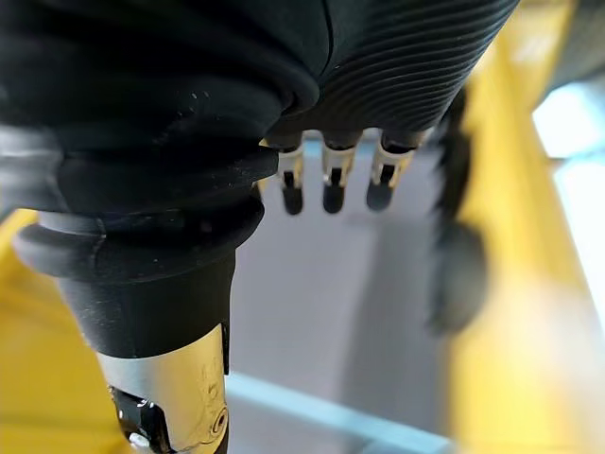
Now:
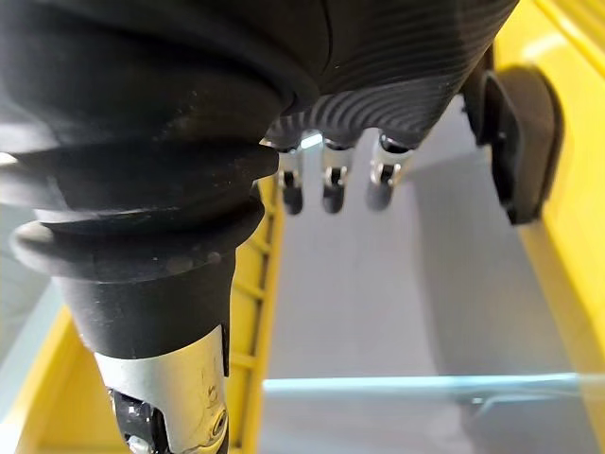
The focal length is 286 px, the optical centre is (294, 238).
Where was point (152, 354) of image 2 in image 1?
on the gripper
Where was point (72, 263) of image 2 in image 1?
on the gripper
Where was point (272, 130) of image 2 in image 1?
on the gripper
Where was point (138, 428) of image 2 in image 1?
on the gripper
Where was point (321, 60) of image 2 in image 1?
on the gripper
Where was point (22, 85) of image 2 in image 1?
on the gripper
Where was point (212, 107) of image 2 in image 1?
on the gripper
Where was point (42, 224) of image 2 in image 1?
on the gripper
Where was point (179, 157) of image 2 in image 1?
on the gripper
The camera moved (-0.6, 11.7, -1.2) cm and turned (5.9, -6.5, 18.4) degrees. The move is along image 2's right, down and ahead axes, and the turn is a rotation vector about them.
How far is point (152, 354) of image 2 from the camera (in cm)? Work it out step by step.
In image 1: it moves with the camera, so can't triangulate
Depth: about 7.5 cm
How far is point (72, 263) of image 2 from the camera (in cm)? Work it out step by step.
In image 1: it moves with the camera, so can't triangulate
Depth: about 5.5 cm
